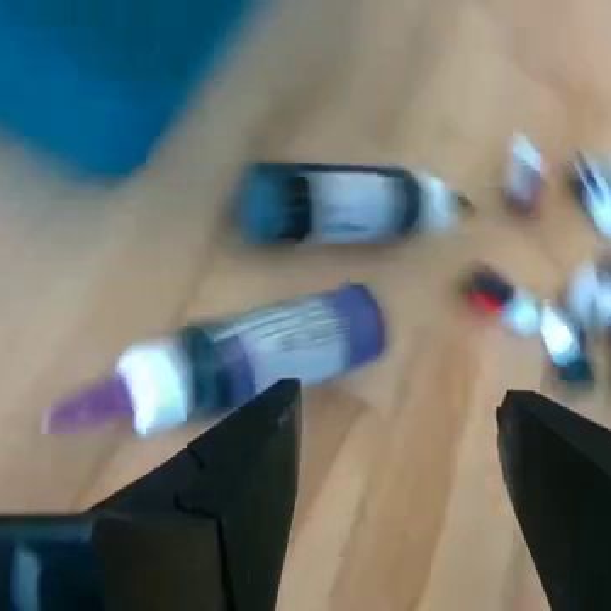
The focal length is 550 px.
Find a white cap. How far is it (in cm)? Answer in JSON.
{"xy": [151, 365], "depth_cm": 16.7}
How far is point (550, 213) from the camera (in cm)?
32.8
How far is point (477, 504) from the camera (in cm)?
24.8
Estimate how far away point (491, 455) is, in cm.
25.9
